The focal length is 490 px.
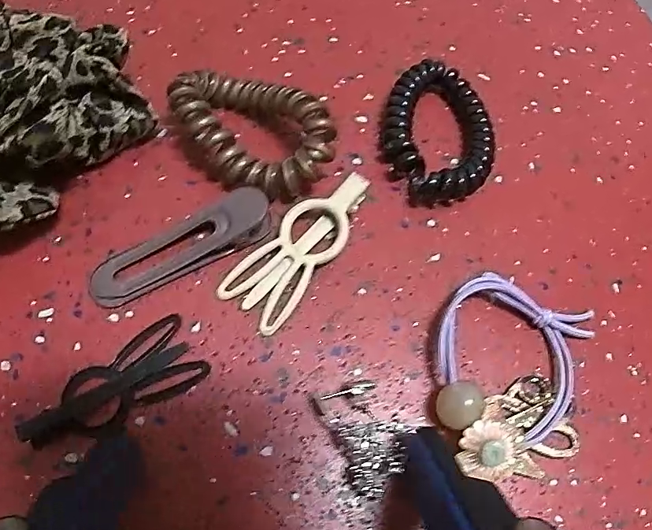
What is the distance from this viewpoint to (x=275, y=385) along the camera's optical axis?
0.414 ft

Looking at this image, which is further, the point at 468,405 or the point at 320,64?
the point at 320,64

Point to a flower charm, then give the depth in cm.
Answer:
(492, 451), 11.4 cm

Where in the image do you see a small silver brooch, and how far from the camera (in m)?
(365, 454), 0.121 m

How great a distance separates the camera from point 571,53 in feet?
0.719

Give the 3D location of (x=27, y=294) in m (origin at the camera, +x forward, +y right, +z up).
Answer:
(0.127, -0.090, -0.007)

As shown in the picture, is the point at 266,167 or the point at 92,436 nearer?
the point at 92,436

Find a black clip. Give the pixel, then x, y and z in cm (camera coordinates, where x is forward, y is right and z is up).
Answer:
(117,387), at (11.7, -5.5, -3.2)

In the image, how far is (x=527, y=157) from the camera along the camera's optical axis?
176mm

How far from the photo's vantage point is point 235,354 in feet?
0.421

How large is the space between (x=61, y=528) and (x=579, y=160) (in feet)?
0.691

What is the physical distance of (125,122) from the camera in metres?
0.142

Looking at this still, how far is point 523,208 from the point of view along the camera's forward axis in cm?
16.4

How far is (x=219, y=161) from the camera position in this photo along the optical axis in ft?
0.465

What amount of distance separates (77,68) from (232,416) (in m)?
0.114

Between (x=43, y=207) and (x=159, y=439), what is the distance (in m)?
0.077

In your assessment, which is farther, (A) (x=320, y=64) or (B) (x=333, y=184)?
(A) (x=320, y=64)

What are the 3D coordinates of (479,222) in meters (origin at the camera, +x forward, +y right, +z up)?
(0.158, 0.052, 0.015)

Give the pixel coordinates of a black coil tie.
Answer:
(440, 143)

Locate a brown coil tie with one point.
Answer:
(251, 135)

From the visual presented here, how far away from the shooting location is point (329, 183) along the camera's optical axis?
156mm

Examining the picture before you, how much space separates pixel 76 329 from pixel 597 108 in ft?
0.777

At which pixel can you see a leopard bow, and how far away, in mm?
(7, 131), 114 mm
